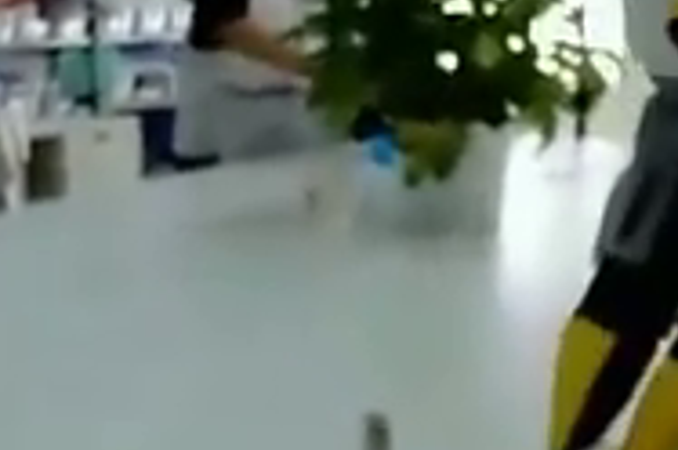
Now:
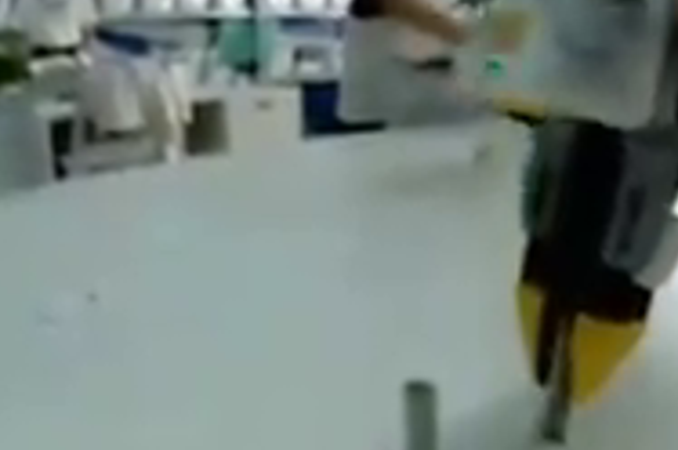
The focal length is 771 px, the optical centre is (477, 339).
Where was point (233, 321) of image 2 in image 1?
[52, 413]
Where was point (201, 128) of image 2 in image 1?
[39, 166]
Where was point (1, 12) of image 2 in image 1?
out of view
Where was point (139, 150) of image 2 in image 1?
out of view
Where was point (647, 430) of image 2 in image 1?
out of view
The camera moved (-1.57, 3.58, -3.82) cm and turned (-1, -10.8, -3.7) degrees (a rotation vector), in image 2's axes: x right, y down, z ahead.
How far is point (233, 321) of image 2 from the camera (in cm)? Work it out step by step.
Match in image 1: (52, 413)
Lens distortion: too large to triangulate
Estimated depth: about 50.5 cm
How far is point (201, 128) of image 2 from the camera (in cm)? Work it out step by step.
Match in image 1: (39, 166)
Lens distortion: too large to triangulate
Estimated depth: about 292.8 cm
